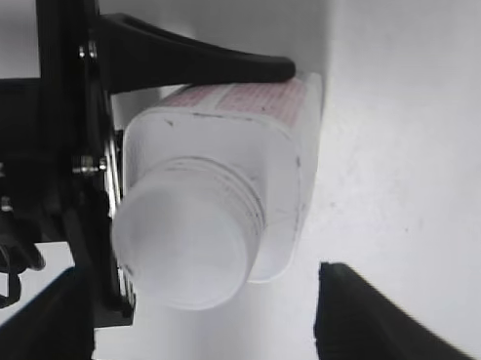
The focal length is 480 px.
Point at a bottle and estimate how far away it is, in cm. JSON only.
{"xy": [271, 150], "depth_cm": 13.3}
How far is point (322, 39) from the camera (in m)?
0.20
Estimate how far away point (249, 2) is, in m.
0.21
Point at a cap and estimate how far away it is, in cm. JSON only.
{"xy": [183, 242], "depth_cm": 12.0}
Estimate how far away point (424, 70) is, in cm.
19.9
